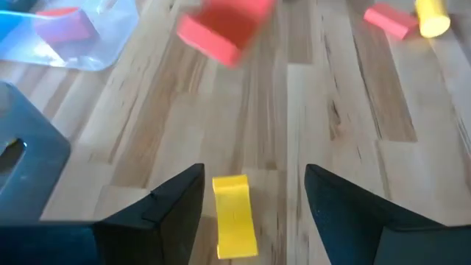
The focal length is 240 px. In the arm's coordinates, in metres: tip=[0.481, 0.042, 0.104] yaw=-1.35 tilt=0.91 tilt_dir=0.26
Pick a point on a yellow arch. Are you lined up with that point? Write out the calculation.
Yellow arch: at (235, 216)
Spot straight below the gripper: (256, 226)
Offset right in the picture ≈ -0.019 m
Offset up in the picture ≈ 0.007 m
Picture right, in the arm's axes = (cos(yaw), sin(yaw)) = (cos(-1.35), sin(-1.35)) = (0.219, -0.976)
Picture up, in the arm's axes = (-sin(yaw), cos(yaw)) = (0.976, 0.219)
Move = offset right × picture right + offset up × picture up = -0.019 × (0.219, -0.976) + 0.007 × (0.976, 0.219) = (0.003, 0.020) m
Target = tip + move = (0.481, 0.042) + (0.003, 0.020) = (0.484, 0.062) m
Distance to move = √(0.003² + 0.020²) = 0.02022 m
Lined up (within 0.02 m)? 0.02022 ≥ 0.02, so no
